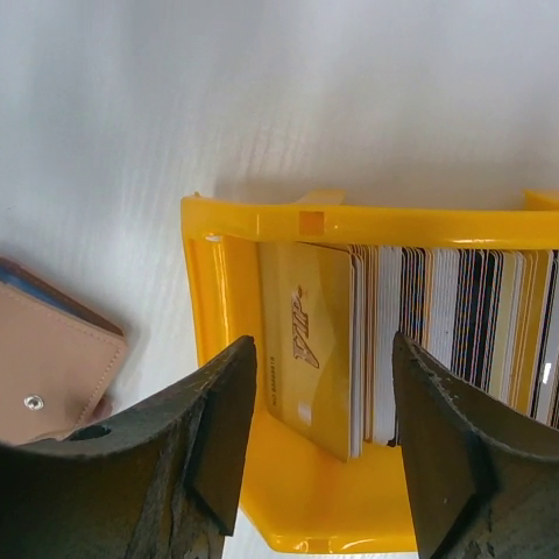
distance from fingertips to the card holder at column 42, row 355 (m): 0.149
fingertip-to-yellow plastic tray at column 311, row 503 lateral offset (m): left: 0.006
